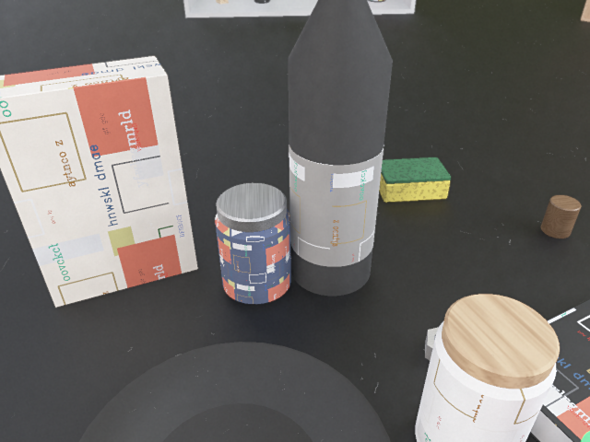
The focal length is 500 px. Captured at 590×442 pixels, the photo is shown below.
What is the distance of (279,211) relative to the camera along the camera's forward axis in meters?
0.461

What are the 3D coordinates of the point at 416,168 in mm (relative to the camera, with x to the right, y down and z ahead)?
(162, -70, 668)

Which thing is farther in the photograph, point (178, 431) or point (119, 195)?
point (119, 195)

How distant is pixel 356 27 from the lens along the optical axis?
383 millimetres

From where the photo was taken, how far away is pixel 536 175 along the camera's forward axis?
2.363 ft

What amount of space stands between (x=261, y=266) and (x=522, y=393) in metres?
0.252

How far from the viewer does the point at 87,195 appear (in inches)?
18.08

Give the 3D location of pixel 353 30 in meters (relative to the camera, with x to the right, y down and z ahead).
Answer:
(0.045, -0.146, 0.383)

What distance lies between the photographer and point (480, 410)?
0.307 meters

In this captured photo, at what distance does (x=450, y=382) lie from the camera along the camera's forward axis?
0.315 meters

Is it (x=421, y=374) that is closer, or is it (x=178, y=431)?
(x=178, y=431)

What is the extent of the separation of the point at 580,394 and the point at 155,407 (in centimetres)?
33.2

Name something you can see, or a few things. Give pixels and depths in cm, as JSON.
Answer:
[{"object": "cylinder", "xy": [560, 216], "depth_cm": 58.2}, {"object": "box", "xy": [97, 175], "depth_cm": 45.3}, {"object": "jar", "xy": [253, 242], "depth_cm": 45.9}]

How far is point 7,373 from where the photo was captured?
444 mm

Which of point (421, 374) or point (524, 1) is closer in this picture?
point (421, 374)

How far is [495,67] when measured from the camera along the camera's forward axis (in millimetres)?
1103

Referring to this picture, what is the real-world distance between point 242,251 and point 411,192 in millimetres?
286

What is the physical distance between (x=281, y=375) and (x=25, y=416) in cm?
21.2
